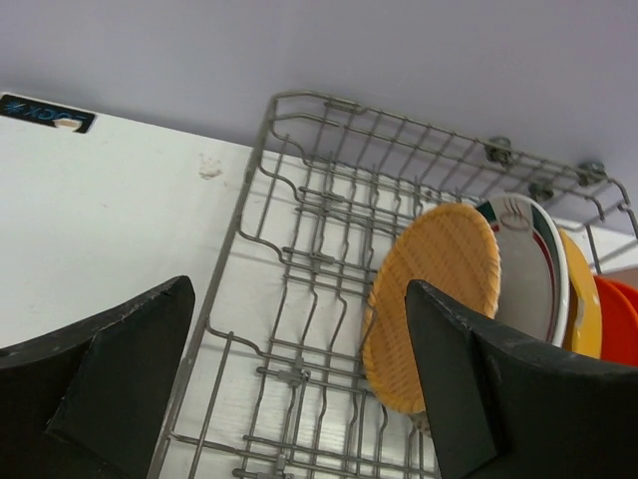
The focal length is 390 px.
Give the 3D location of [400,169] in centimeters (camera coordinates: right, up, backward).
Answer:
(11.5, 9.6, -50.6)

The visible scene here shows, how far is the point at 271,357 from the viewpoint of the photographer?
0.366m

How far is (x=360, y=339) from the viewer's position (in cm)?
39.7

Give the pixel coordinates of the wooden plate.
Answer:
(444, 247)

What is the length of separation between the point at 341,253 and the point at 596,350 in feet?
0.834

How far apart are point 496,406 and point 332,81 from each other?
0.399 meters

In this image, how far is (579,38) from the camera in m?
0.350

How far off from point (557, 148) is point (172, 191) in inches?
17.88

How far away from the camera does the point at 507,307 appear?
305 mm

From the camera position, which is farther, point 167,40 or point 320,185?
point 320,185

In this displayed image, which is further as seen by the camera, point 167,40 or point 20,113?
point 20,113

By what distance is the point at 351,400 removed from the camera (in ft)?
1.197

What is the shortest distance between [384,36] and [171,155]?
273 millimetres

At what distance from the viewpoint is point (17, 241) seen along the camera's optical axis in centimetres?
38.3

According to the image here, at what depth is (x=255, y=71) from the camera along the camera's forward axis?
415mm

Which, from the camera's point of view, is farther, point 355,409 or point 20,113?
point 20,113

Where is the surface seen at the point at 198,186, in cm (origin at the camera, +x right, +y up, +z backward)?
(-13.1, 6.6, -45.5)

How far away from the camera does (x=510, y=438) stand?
0.232ft
